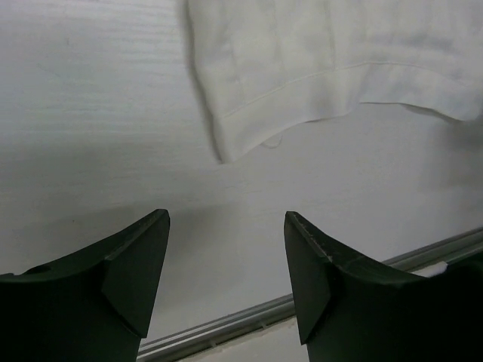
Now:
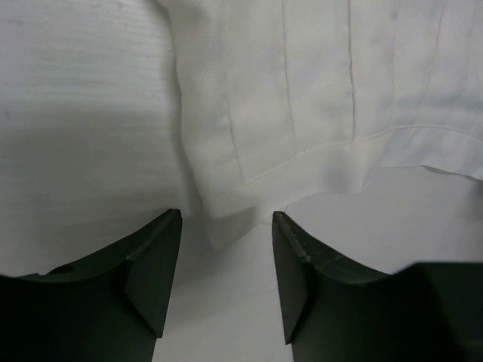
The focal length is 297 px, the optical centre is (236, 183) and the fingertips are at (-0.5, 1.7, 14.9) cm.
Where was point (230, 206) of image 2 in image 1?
[236, 123]
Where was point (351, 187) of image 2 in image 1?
[335, 111]
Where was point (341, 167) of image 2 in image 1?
[325, 96]
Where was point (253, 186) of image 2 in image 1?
[253, 106]
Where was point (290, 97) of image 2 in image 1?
[278, 31]
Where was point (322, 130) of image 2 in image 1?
[307, 60]
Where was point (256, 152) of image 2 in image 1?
[253, 77]
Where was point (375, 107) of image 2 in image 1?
[351, 41]
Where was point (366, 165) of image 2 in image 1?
[347, 91]
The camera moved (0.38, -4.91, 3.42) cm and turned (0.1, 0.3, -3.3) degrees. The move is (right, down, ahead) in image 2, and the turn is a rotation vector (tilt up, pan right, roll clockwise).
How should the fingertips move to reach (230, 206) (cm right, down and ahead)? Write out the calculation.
Match in image 1: (236, 123)
Lens distortion: small
Without the rotation = (236, 123) rotated by (-0.1, -0.3, 3.3) degrees = (238, 124)
Disparity in y = 124 - 206 = -82 px
Pixels from centre = 124 - 183 = -59 px
Depth = (focal length × move down - pixels from centre × move ahead) / disparity = (297 × (-4.91) - (-59) × 3.42) / (-82) = (-1458.27 - (-201.78)) / (-82) = -1256.49 / (-82) = 15.3 cm
Right of the camera = (x - centre x) × depth / focal length = (230 - 236) × 15.3 / 297 = -0.3 cm
Down from the camera = (y - centre y) × depth / focal length = (206 - 183) × 15.3 / 297 = 1.2 cm
Offset = (right, down, depth) - fingertips = (-0.3, 1.2, 15.3) - (-0.5, 1.7, 14.9) = (0.2, -0.5, 0.4) cm
If I closed now, would that point be between the fingertips? maybe
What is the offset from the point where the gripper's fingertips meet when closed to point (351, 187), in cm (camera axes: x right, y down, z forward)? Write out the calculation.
Match in image 1: (335, 111)
Lens distortion: small
Without the rotation = (335, 111) rotated by (-0.1, -0.3, 3.3) degrees = (337, 117)
Disparity in y = 117 - 187 = -70 px
Pixels from centre = 117 - 183 = -66 px
Depth = (focal length × move down - pixels from centre × move ahead) / disparity = (297 × (-4.91) - (-66) × 3.42) / (-70) = (-1458.27 - (-225.72)) / (-70) = -1232.55 / (-70) = 17.6 cm
Right of the camera = (x - centre x) × depth / focal length = (351 - 236) × 17.6 / 297 = 6.8 cm
Down from the camera = (y - centre y) × depth / focal length = (187 - 183) × 17.6 / 297 = 0.2 cm
Offset = (right, down, depth) - fingertips = (6.8, 0.2, 17.6) - (-0.5, 1.7, 14.9) = (7.3, -1.5, 2.7) cm
If I closed now, would that point be between the fingertips? no
